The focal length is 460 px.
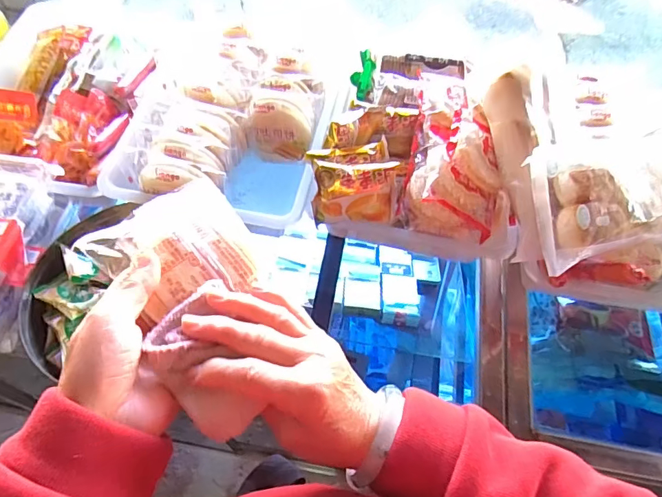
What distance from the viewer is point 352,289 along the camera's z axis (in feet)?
2.365

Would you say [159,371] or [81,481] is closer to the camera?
[81,481]

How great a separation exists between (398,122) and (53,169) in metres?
0.407

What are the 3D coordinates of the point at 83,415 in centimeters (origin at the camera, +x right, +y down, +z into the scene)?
(-12.7, 8.6, 23.1)

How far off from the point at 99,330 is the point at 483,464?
0.771 feet

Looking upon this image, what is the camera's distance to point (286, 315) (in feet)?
0.977

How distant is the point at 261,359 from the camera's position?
0.270 m

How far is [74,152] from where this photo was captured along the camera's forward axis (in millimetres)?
573

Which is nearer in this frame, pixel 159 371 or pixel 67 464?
pixel 67 464

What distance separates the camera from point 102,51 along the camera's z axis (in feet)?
2.273

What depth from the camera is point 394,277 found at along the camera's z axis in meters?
0.753

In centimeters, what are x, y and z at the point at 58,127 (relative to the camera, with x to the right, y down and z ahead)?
(-34.8, -15.4, 58.4)

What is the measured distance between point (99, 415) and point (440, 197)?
0.364 meters

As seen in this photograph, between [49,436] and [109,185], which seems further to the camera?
[109,185]

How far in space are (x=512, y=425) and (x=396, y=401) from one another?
0.256 metres

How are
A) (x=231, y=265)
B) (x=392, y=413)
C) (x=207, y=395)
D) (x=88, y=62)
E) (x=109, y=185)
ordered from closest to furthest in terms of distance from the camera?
(x=207, y=395) < (x=392, y=413) < (x=231, y=265) < (x=109, y=185) < (x=88, y=62)

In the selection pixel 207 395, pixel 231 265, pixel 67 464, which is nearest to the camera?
pixel 67 464

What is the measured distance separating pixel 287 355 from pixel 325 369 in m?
0.024

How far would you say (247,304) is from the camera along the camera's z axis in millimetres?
295

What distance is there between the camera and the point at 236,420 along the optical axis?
27.1cm

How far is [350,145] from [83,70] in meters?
0.414

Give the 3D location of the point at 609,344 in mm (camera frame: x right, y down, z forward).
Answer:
(408, 141, 686)

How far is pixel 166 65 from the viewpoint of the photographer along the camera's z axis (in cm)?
68.5
